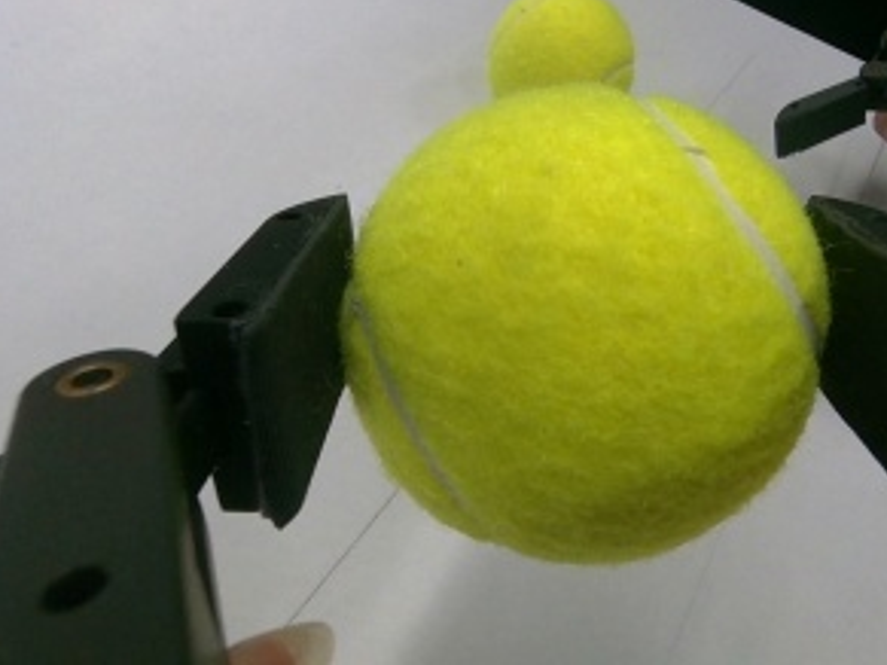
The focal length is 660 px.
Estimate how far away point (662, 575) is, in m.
0.204
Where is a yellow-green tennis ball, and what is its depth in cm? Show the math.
Location: (562, 35)
Opposite edges: (493, 43), (630, 36)
Apparent size = √((630 − 493)² + (43 − 36)²) = 137 px
Actual size ≈ 5.8 cm
Distance = focal length × actual size / apparent size = 660 × 5.8 / 137 = 27.9 cm
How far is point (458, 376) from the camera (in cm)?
7.9
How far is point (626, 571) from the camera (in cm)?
20.2
